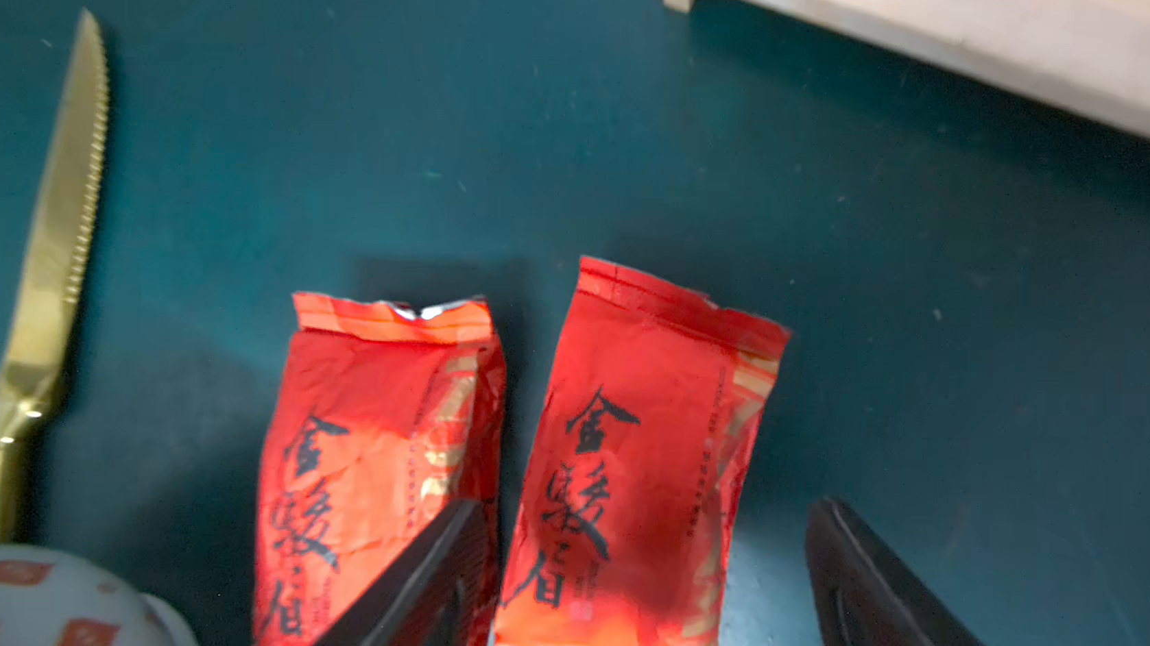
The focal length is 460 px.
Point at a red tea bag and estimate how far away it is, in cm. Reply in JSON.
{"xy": [663, 374], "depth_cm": 11.1}
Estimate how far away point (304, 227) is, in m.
0.14
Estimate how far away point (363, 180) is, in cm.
14.3
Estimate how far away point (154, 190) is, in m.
0.15
